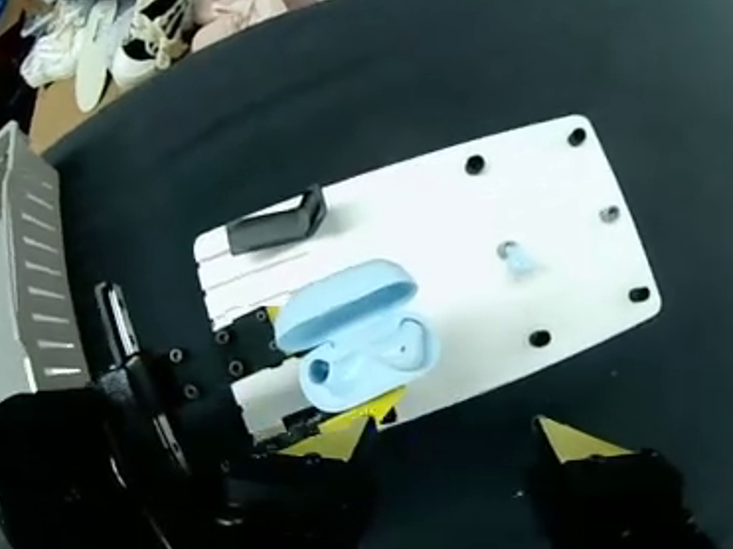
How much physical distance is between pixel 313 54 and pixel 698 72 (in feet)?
1.159

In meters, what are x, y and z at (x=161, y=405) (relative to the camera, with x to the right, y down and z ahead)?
(-0.080, 0.049, 0.140)

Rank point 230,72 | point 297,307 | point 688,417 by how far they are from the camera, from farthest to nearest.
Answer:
point 230,72, point 688,417, point 297,307

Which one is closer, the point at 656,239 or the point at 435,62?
the point at 656,239

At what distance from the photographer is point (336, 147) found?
28.4 cm

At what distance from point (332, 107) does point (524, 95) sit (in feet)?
0.471

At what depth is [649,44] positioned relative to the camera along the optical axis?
273mm

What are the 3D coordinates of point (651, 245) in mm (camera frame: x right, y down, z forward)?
(207, -21, 254)

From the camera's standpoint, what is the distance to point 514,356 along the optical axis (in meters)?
0.249

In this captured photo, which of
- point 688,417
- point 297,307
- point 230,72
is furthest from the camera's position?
point 230,72

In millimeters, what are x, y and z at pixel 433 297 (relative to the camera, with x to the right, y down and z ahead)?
(42, 14, 258)

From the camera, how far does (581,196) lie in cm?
25.5

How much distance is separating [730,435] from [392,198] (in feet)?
1.107

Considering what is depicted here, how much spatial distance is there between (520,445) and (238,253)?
0.725 ft

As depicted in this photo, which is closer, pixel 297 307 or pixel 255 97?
pixel 297 307

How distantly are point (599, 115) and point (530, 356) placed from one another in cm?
19.4

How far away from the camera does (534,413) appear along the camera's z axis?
0.251m

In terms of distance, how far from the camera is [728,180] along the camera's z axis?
9.89 inches

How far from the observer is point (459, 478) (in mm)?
251

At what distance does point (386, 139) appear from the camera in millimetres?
282

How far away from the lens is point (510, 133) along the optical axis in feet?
0.869

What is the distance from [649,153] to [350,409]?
29.3 centimetres

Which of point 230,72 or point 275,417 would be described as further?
point 230,72
